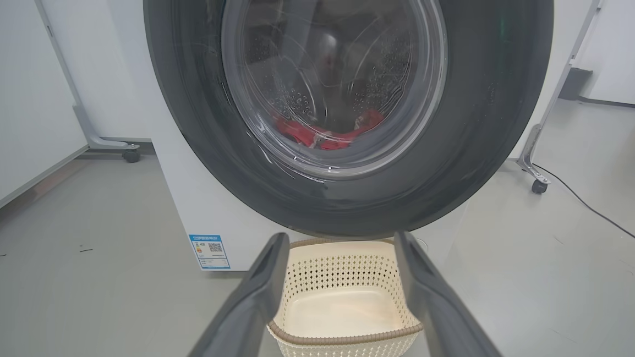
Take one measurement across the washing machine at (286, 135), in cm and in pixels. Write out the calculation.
Actual size ≈ 46.4 cm
Endpoints: (151, 135), (520, 135)
Size in the image = 520 - 151 = 369 px
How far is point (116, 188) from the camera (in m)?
0.729
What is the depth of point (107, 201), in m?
0.686
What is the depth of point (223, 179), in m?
0.356
